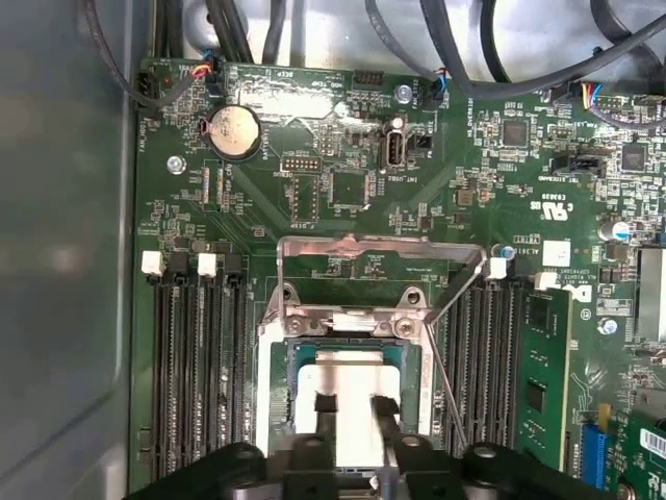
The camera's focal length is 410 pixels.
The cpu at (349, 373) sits 16.4 cm from the camera.
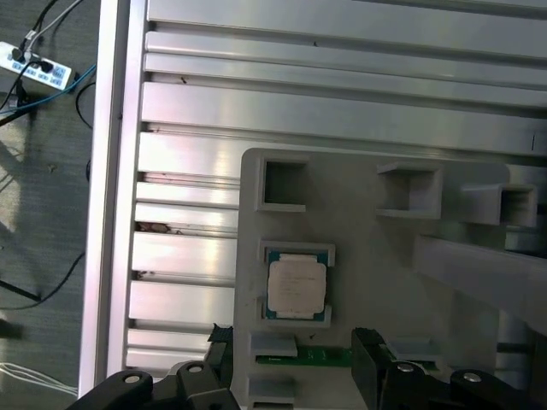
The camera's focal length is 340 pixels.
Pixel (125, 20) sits 26.5 cm from the camera.
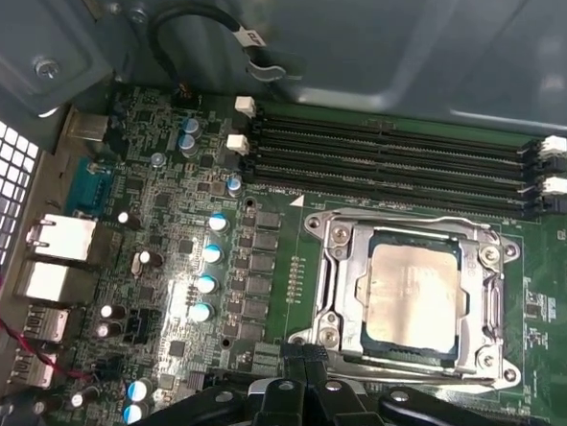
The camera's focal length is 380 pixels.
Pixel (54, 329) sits 15.8 cm from the camera.
